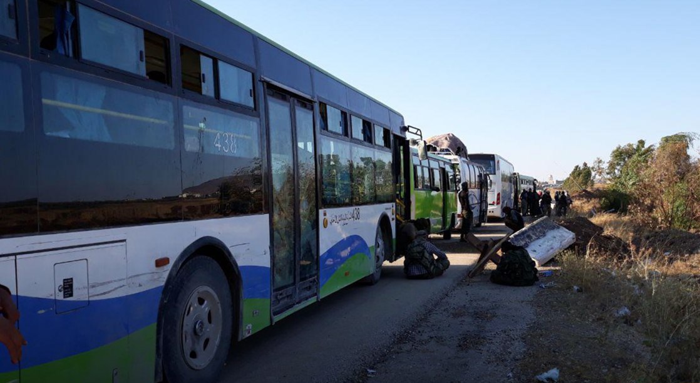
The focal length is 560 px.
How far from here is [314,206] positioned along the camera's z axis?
24.1 feet

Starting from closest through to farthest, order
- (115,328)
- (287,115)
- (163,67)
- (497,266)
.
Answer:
(115,328) < (163,67) < (287,115) < (497,266)

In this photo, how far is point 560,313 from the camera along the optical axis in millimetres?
7930

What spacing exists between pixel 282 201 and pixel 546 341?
3446 mm

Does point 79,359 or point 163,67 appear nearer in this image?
point 79,359

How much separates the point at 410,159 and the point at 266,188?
8522mm

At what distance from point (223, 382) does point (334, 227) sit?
10.5 ft

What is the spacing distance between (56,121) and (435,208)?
16.0 metres

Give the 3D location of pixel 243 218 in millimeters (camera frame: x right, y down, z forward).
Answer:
(-1043, 268, 5465)

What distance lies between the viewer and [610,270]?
10898 mm

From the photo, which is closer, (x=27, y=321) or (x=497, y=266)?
(x=27, y=321)

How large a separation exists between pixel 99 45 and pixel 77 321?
1.81 metres

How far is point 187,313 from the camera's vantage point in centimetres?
464

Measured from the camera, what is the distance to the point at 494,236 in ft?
72.6

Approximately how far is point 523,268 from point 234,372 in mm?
6379

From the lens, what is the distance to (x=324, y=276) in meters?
7.65

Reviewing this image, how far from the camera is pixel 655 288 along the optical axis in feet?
26.4

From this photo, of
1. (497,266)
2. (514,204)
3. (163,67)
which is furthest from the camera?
(514,204)

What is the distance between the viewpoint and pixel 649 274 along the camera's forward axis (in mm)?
10320

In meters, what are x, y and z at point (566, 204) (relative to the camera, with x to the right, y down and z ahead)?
(12.57, 0.78, 32.31)

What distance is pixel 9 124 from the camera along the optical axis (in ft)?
9.91

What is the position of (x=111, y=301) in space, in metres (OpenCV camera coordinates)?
(-1.59, 0.74, 3.71)

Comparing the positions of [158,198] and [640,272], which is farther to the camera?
[640,272]
